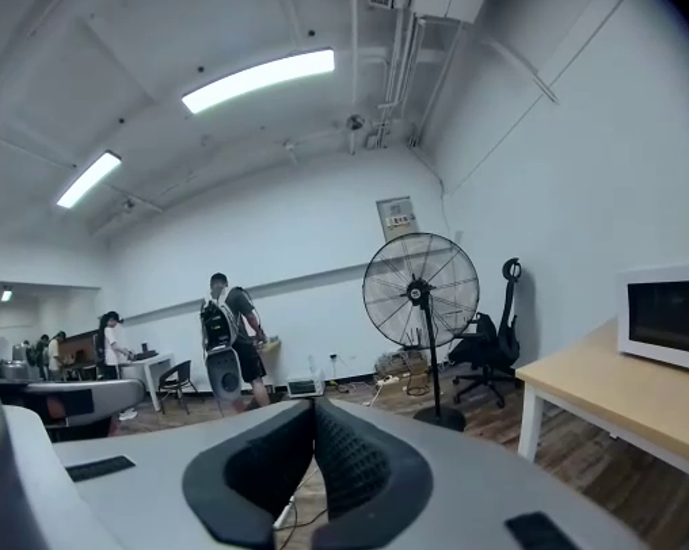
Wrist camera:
<question>Is the pedestal fan at pixel <419, 291> nearer than 3.4 m to the camera or not?
1: No 2: Yes</question>
<answer>2</answer>
<question>Give the range difference of the surface at <262, 137> relative to the surface at <206, 119>.
1: 0.25 m 2: 0.36 m 3: 0.75 m 4: 0.52 m</question>
<answer>4</answer>
<question>The surface at <205, 136> and the surface at <366, 138>: which of them is farther from the lens?
1: the surface at <366, 138> 2: the surface at <205, 136></question>
<answer>1</answer>
